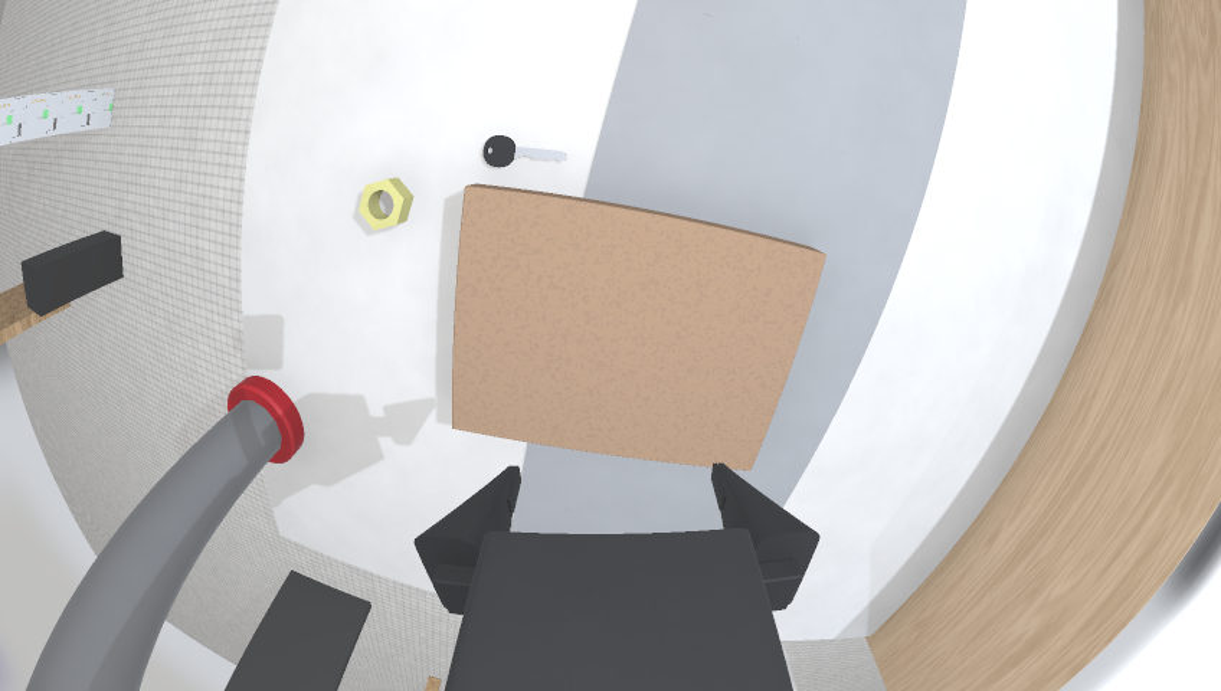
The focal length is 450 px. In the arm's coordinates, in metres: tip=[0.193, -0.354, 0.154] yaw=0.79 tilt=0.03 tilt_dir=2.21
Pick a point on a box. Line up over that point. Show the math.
Box: at (622, 327)
Where the gripper would land: (612, 306)
Gap right in the image ≈ 0.007 m
Gap up in the image ≈ -0.014 m
Image right, in the arm's axes = (cos(yaw), sin(yaw)) = (cos(0.79), sin(0.79)) = (0.704, 0.710)
Image up, in the arm's axes = (-sin(yaw), cos(yaw)) = (-0.710, 0.704)
Move = gap right · image right + gap up · image up = 0.007 · (0.704, 0.710) + (-0.014) · (-0.710, 0.704) = (0.015, -0.005) m
New position = tip + move = (0.193, -0.354) + (0.015, -0.005) = (0.208, -0.359) m
Distance to move = √(0.015² + (-0.005)²) = 0.016 m
Lined up before the move (within 0.02 m)? 0.016 < 0.02, so yes
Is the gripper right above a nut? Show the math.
Nut: at (373, 203)
Where the gripper would land: (612, 306)
Gap right in the image ≈ -0.164 m
Gap up in the image ≈ 0.075 m
Image right, in the arm's axes = (cos(yaw), sin(yaw)) = (cos(0.79), sin(0.79)) = (0.704, 0.710)
Image up, in the arm's axes = (-sin(yaw), cos(yaw)) = (-0.710, 0.704)
Move = gap right · image right + gap up · image up = -0.164 · (0.704, 0.710) + 0.075 · (-0.710, 0.704) = (-0.169, -0.064) m
New position = tip + move = (0.193, -0.354) + (-0.169, -0.064) = (0.024, -0.418) m
Distance to move = √((-0.169)² + (-0.064)²) = 0.181 m
Lined up (within 0.02 m)? 0.181 ≥ 0.02, so no
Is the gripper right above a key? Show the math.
Key: at (510, 151)
Where the gripper would land: (612, 306)
Gap right in the image ≈ -0.064 m
Gap up in the image ≈ 0.100 m
Image right, in the arm's axes = (cos(yaw), sin(yaw)) = (cos(0.79), sin(0.79)) = (0.704, 0.710)
Image up, in the arm's axes = (-sin(yaw), cos(yaw)) = (-0.710, 0.704)
Move = gap right · image right + gap up · image up = -0.064 · (0.704, 0.710) + 0.100 · (-0.710, 0.704) = (-0.116, 0.025) m
New position = tip + move = (0.193, -0.354) + (-0.116, 0.025) = (0.077, -0.329) m
Distance to move = √((-0.116)² + 0.025²) = 0.119 m
Lined up (within 0.02 m)? 0.119 ≥ 0.02, so no
